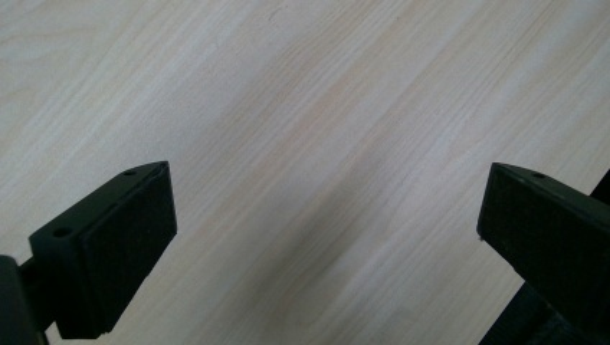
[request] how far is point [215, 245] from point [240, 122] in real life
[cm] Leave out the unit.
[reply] 5.8
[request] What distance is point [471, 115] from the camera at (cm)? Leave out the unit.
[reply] 15.6
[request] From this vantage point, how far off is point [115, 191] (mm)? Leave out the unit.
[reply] 72
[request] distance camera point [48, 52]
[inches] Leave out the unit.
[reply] 5.6
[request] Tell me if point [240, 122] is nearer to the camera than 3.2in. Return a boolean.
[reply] False
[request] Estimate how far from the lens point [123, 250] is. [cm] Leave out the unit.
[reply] 6.8
